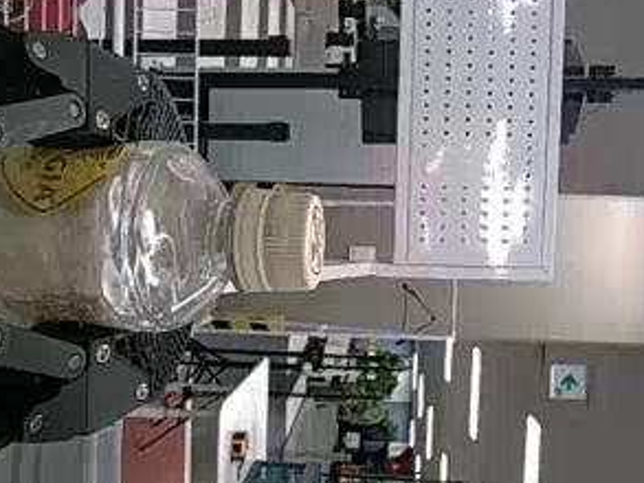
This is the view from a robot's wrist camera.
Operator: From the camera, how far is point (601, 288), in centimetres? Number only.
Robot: 206.6
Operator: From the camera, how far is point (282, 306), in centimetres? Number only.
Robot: 224.1
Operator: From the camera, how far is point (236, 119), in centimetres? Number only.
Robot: 229.5
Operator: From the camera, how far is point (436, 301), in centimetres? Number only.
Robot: 212.9
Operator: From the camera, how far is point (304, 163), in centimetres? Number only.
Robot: 226.1
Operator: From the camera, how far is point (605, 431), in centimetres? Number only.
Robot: 267.6
